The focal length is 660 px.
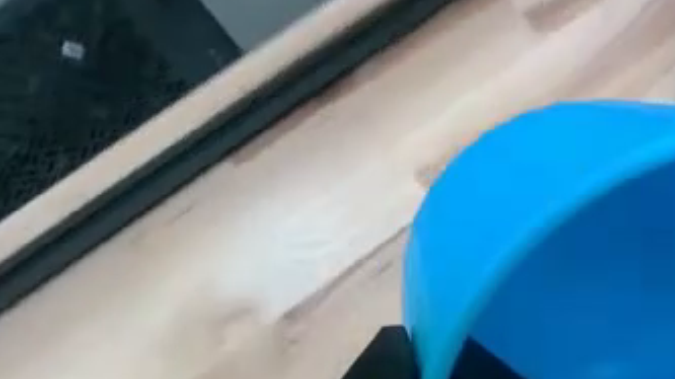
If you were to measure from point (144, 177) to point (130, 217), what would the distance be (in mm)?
25

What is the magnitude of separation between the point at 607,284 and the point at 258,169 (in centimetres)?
28.0

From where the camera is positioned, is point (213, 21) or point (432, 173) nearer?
point (432, 173)

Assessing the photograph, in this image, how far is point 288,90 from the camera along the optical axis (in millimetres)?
393

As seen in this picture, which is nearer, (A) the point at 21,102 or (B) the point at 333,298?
(B) the point at 333,298

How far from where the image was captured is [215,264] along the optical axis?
1.268 ft

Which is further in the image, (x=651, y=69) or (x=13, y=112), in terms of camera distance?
(x=13, y=112)

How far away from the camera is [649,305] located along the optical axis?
0.14 metres

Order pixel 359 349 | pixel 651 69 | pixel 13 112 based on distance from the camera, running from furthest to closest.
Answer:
1. pixel 13 112
2. pixel 651 69
3. pixel 359 349

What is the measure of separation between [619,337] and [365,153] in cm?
26.9

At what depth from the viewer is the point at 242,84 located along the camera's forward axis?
15.60 inches

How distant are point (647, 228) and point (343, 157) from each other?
0.27 m

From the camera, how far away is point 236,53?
697 mm

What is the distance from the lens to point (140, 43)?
2.294 ft

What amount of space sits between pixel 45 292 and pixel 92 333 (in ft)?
0.12

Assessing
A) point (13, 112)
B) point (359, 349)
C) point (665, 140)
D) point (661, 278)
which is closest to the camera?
point (665, 140)

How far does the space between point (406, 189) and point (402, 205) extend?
0.01m

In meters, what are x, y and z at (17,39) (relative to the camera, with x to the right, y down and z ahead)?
(-0.332, -0.154, 0.702)

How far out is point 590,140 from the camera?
9.0cm

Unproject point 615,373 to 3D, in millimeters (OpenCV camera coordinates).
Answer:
(62, 41, 141)

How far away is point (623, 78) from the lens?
16.23 inches

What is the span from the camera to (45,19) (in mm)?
706

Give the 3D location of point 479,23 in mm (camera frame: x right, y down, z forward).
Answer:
(90, -104, 419)
